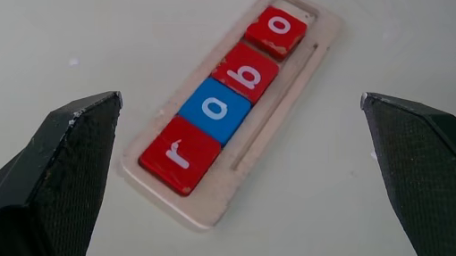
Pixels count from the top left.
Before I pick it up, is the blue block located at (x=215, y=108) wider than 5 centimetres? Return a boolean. False
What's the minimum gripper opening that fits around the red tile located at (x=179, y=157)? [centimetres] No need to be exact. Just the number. 3
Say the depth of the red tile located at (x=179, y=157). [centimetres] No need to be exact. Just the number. 18
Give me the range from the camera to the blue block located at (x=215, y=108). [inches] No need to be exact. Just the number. 8
